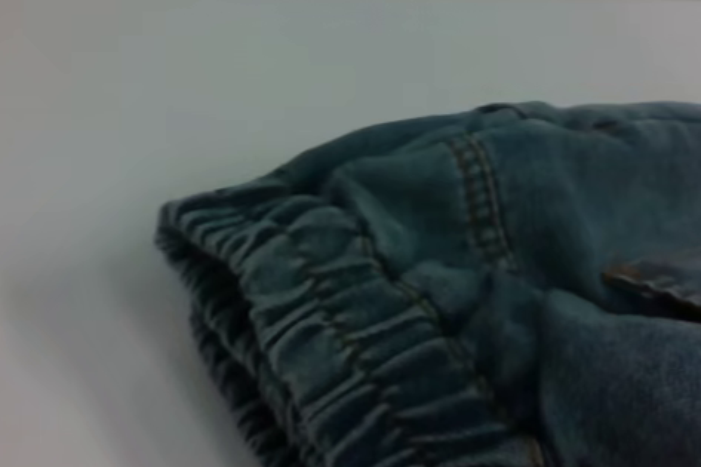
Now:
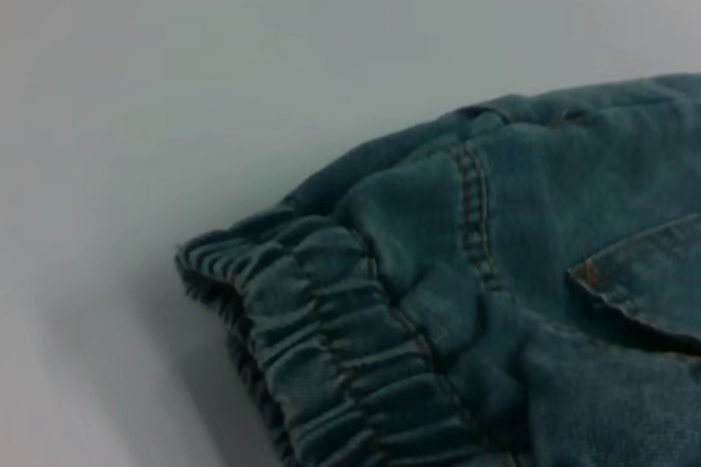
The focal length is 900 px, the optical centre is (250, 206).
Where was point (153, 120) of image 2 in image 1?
[153, 128]
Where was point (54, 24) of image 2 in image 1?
[55, 31]
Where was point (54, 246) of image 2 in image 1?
[36, 258]
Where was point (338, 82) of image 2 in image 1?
[355, 91]
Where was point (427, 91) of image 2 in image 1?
[451, 101]
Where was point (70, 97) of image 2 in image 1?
[66, 104]
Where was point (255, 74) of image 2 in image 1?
[266, 83]
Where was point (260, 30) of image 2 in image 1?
[273, 38]
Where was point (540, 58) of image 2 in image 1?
[574, 69]
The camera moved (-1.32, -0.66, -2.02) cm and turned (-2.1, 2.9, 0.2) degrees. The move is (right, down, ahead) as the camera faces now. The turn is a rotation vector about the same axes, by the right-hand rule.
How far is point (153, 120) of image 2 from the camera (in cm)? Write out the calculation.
Match in image 1: (153, 128)
Lens distortion: small
With the camera's turn undone = (153, 128) rotated by (2.1, -2.9, -0.2) degrees = (106, 94)
Shift in x = 106 - 153 = -47 px
Pixels from centre = 106 - 250 = -144 px
Depth = (focal length * move right - pixels from centre * move ahead) / shift = (900 * (-1.32) - (-144) * (-2.02)) / (-47) = (-1188 - 290.88) / (-47) = -1478.88 / (-47) = 31.5 cm
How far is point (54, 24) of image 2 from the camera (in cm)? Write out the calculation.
Match in image 1: (55, 31)
Lens distortion: small
With the camera's turn undone = (55, 31) rotated by (2.1, -2.9, -0.2) degrees = (4, -5)
Shift in x = 4 - 54 = -50 px
Pixels from centre = 4 - 250 = -246 px
Depth = (focal length * move right - pixels from centre * move ahead) / shift = (900 * (-1.32) - (-246) * (-2.02)) / (-50) = (-1188 - 496.92) / (-50) = -1684.92 / (-50) = 33.7 cm
